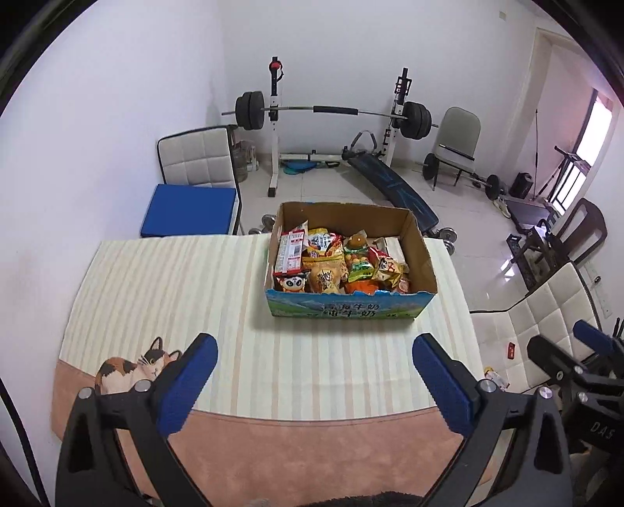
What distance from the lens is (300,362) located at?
17.34 inches

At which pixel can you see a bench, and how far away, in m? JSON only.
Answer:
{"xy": [394, 183], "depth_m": 1.704}

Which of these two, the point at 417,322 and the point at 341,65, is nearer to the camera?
the point at 417,322

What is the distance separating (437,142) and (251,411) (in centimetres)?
240.2

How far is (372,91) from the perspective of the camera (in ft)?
5.02

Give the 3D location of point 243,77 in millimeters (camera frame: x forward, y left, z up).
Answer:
(1407, 552, 1475)

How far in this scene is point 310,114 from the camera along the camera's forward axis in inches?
67.60

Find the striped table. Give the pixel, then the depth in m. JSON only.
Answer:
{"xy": [175, 296], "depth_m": 0.511}

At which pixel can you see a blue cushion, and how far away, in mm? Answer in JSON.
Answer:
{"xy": [187, 210], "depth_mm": 937}

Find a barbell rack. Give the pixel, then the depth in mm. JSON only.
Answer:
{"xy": [332, 111], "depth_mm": 1464}

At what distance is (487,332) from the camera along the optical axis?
743mm

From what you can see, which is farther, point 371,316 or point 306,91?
point 306,91

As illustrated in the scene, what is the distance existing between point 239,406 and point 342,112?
177.3 centimetres

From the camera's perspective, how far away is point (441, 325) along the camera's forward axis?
19.29 inches

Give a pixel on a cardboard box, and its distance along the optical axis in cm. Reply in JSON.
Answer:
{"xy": [419, 242], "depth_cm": 50.2}

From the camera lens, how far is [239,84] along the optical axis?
1.46 m

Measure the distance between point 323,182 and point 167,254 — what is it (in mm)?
1620

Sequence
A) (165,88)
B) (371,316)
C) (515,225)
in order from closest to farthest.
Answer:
(371,316) → (165,88) → (515,225)

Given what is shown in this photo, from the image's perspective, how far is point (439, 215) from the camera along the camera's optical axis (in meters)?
1.78

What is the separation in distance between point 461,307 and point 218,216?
958 mm

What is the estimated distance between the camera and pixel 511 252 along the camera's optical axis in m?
1.58

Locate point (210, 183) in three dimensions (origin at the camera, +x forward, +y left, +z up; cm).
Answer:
(106.7, 50.9, 40.3)
